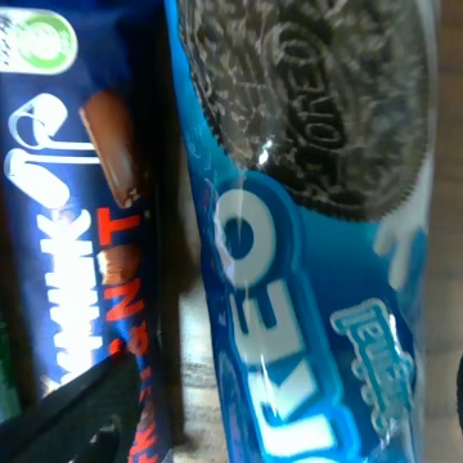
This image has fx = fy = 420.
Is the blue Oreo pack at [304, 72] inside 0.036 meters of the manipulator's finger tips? No
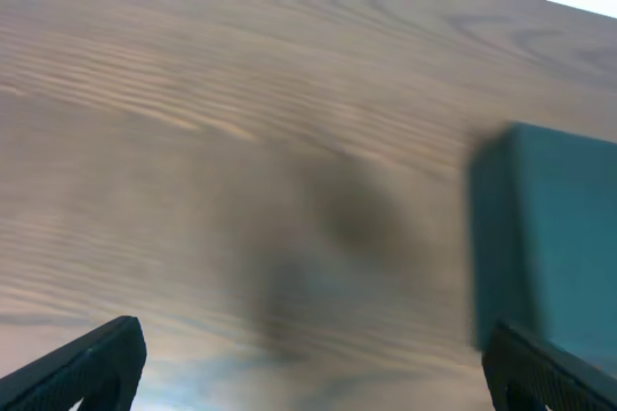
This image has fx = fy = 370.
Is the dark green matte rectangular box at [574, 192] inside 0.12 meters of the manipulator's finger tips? No
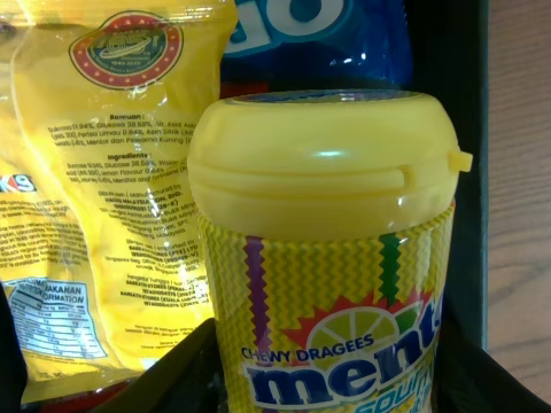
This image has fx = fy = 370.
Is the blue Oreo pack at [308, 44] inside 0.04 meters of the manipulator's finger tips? No
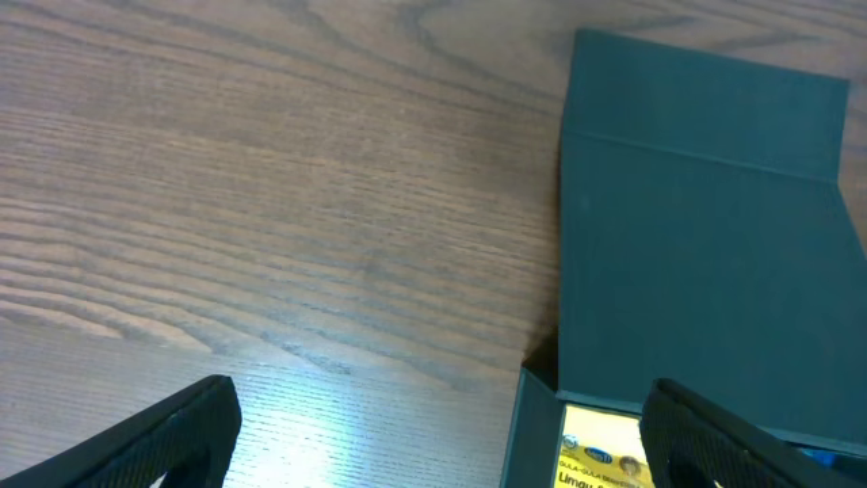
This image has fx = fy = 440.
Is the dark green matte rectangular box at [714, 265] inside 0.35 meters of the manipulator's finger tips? Yes
